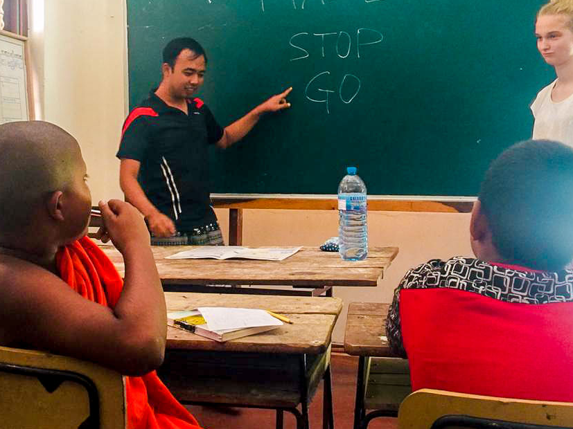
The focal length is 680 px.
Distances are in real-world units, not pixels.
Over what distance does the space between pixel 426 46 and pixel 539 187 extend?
2.20 meters

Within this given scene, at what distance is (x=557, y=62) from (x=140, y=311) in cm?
265

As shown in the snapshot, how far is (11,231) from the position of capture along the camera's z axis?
44.1 inches

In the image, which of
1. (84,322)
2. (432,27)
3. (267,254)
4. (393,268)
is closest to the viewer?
(84,322)

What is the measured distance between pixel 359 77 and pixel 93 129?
5.32 ft

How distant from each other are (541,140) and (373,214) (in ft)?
8.27

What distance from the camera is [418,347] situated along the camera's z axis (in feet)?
3.82

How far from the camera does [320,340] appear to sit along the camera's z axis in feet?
4.86

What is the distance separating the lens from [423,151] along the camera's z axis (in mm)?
3299

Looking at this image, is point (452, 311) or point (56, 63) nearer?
point (452, 311)

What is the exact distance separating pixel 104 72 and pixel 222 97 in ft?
2.98

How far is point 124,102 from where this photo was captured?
3766 millimetres

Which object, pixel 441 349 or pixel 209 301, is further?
pixel 209 301

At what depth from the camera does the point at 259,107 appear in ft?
11.3

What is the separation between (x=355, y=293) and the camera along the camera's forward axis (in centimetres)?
401

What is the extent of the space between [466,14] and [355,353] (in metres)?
2.19

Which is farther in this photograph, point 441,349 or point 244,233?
point 244,233

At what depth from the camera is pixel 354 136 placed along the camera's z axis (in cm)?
336

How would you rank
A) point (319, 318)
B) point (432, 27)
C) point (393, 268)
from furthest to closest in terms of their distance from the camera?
point (393, 268)
point (432, 27)
point (319, 318)

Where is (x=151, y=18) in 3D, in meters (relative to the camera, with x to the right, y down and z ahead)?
(-0.72, -1.05, 3.58)

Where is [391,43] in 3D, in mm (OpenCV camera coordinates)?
(512, -836, 3301)

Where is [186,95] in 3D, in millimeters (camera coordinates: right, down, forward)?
(-490, -583, 3294)

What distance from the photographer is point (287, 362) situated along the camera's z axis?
1.85 m
